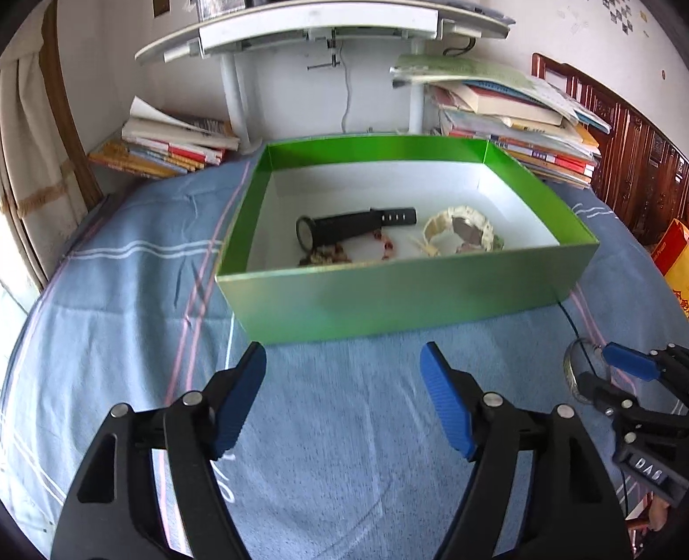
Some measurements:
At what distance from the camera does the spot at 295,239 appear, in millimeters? 258 mm
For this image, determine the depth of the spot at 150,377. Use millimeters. 162 mm
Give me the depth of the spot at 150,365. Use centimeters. 16.9 cm
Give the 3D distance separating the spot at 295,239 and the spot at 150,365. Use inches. 6.9 in
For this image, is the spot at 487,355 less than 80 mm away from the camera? no
